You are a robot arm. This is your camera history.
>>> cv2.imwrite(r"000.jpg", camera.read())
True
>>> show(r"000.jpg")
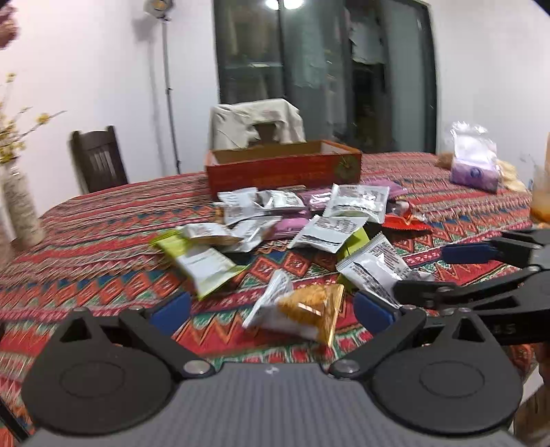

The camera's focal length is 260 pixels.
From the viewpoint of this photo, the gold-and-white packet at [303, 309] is 173 mm away.
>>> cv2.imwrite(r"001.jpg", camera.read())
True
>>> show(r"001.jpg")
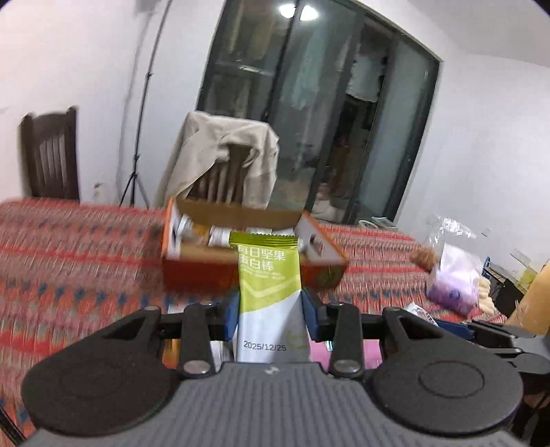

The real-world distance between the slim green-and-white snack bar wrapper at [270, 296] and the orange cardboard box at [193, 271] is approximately 254 mm.
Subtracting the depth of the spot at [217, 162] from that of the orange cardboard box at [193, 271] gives -874 mm.
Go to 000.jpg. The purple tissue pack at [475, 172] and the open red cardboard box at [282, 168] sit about 468 mm from each other.
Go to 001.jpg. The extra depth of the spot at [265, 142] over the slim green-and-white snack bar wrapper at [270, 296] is 1099 mm.
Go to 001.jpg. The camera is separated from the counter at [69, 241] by 384 mm.
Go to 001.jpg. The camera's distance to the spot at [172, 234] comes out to 427 mm.
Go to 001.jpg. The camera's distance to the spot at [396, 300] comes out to 489 mm.
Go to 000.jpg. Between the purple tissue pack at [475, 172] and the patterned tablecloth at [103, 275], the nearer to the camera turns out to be the patterned tablecloth.
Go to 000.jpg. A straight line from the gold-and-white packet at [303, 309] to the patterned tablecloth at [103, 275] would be 252 mm long.
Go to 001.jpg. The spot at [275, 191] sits 2292 mm from the camera.
